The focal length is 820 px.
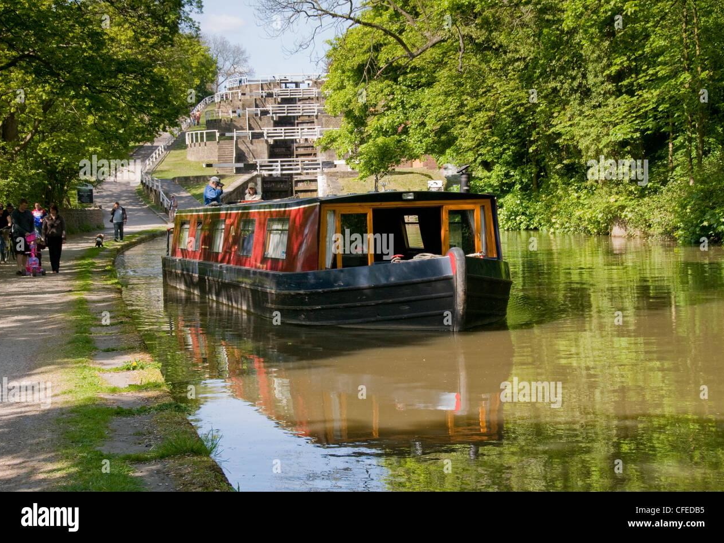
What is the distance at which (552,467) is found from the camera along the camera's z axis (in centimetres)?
564

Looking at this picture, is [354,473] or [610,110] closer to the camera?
[354,473]

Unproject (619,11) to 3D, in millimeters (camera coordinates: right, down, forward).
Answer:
(7971, -8042, 25320)

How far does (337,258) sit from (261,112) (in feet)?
197

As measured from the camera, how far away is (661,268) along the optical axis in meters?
17.4

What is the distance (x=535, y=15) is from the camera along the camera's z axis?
27869mm

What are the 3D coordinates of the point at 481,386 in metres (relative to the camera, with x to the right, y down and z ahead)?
(1.22, 1.17, 8.36)

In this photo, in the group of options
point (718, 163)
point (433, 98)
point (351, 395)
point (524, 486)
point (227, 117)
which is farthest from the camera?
point (227, 117)

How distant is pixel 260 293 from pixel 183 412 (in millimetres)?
7007

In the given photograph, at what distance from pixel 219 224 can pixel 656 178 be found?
1625cm

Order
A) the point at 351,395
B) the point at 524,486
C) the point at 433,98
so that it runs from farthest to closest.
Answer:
the point at 433,98 → the point at 351,395 → the point at 524,486

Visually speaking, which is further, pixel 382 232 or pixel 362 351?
pixel 382 232

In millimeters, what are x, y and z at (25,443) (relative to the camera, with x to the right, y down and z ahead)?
(-2277, 1166, 5545)

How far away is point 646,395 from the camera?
761 cm

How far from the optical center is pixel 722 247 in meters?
20.8

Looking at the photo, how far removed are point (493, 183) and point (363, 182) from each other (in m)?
12.6

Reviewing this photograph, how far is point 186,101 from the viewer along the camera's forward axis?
33.0 meters

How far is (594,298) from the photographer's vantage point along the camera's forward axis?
46.3 ft

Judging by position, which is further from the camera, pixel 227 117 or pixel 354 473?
pixel 227 117

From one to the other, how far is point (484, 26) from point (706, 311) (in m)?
21.2

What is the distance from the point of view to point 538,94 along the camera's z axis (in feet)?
102

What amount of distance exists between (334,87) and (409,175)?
931cm
